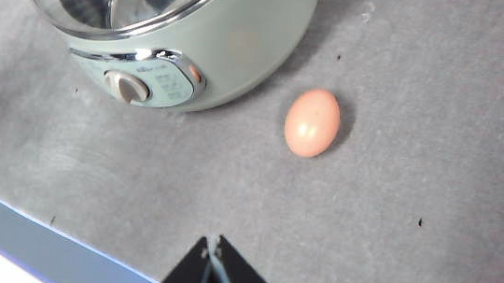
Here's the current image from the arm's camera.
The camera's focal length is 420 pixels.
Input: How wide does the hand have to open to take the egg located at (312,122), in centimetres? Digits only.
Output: 4.3
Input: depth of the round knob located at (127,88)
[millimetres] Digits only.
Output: 353
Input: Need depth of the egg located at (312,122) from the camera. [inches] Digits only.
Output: 13.2
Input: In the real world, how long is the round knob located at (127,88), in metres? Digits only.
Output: 0.040
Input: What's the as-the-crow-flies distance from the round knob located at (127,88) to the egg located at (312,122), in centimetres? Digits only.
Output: 15.5
